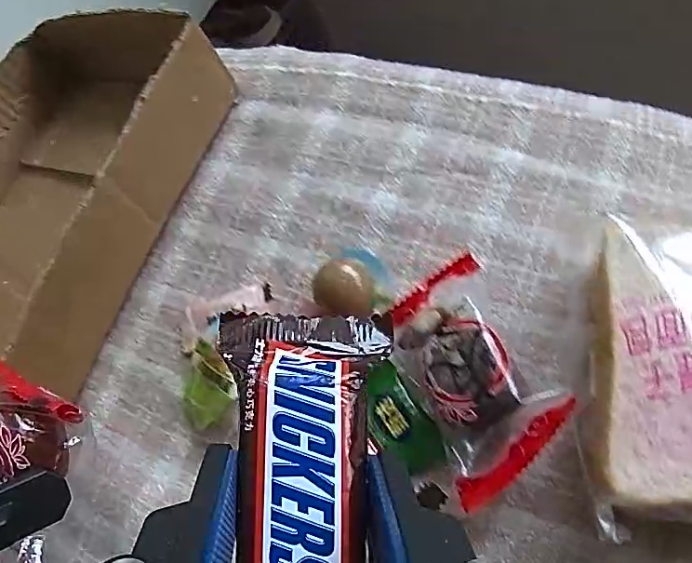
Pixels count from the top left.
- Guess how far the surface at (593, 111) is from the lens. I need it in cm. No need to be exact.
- Approx. 26 cm.
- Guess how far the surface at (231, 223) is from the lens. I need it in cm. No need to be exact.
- Approx. 28 cm.
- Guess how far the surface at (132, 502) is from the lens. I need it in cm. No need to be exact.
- Approx. 23 cm.
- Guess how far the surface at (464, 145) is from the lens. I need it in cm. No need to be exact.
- Approx. 27 cm.
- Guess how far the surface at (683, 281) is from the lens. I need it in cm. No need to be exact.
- Approx. 17 cm.
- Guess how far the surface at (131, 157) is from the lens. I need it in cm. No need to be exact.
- Approx. 25 cm.
